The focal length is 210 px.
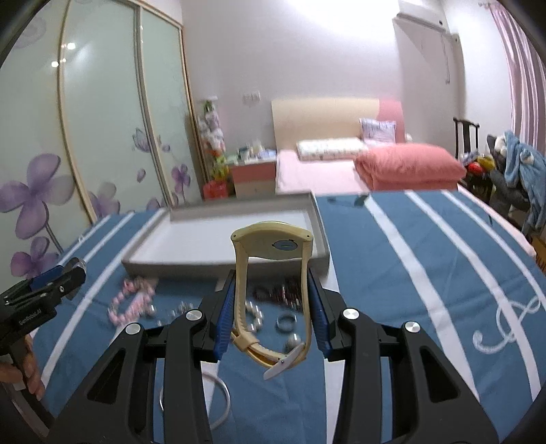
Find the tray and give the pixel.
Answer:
(225, 266)

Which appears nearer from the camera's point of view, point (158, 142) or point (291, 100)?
point (158, 142)

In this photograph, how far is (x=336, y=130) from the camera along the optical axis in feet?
6.555

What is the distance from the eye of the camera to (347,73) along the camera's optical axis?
5.713ft

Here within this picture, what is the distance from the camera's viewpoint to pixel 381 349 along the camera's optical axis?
6.2cm

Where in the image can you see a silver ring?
(285, 322)

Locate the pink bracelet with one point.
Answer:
[131, 301]

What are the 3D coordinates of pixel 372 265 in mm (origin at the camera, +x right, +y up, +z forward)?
(139, -60, 266)

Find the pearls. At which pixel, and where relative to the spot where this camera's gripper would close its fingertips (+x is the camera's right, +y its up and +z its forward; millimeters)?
(257, 316), offset (-18, -68, 87)

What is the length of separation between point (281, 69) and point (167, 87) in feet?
3.798

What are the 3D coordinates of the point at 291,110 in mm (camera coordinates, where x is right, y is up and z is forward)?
(194, 1152, 1954)

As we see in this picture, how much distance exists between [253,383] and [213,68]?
2.525 metres

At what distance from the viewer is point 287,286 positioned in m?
0.255

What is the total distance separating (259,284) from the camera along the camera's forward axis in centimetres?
26.7

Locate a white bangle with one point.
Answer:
(223,396)

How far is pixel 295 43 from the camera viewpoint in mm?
1615

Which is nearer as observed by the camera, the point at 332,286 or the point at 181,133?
the point at 332,286

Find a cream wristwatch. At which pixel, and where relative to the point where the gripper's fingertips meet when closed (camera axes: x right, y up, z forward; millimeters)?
(271, 243), offset (-2, 25, -9)

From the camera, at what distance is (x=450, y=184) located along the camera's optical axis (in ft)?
3.205

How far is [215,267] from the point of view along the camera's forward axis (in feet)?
0.867

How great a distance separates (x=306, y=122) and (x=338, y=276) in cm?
207.2

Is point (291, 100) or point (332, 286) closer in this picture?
point (332, 286)

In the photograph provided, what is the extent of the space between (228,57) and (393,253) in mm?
2414
